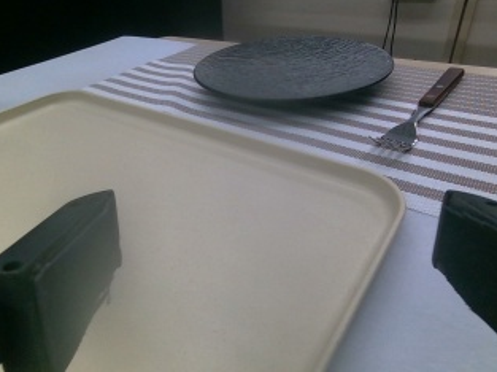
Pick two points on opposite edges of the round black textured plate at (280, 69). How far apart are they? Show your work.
Actual span ≈ 20.0 cm
Edges: (196, 69), (391, 69)
Span in the image = 391 - 196 = 195 px
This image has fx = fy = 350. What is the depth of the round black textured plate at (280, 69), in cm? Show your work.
Distance from the camera = focal length · actual span / span in the image = 350 · 20.0 / 195 = 35.9 cm
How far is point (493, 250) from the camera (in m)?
0.07
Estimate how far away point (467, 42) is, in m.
1.28
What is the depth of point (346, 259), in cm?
16.7
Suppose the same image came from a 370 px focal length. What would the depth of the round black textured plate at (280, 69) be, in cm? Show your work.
Distance from the camera = focal length · actual span / span in the image = 370 · 20.0 / 195 = 37.9 cm
